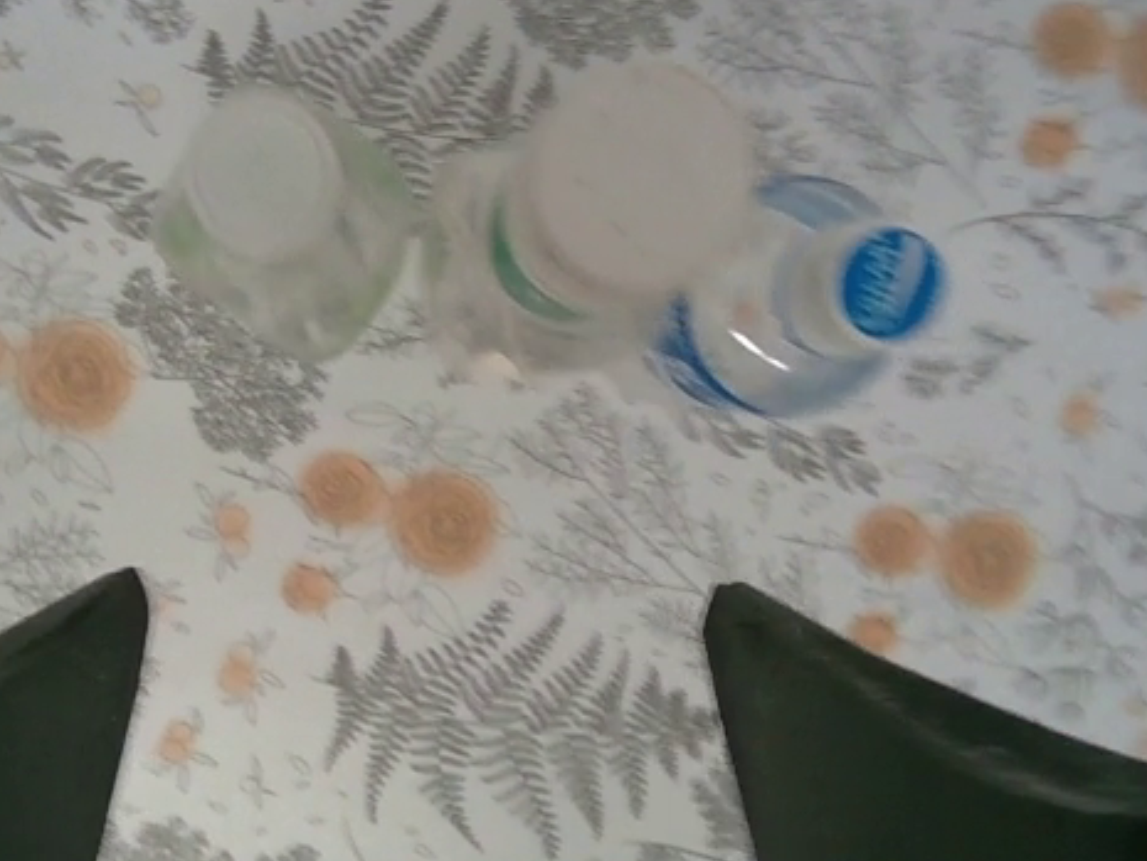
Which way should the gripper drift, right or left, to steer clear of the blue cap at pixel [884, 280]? left
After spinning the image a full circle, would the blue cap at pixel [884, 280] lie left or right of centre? right
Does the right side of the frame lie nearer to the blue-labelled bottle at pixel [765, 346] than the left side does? yes
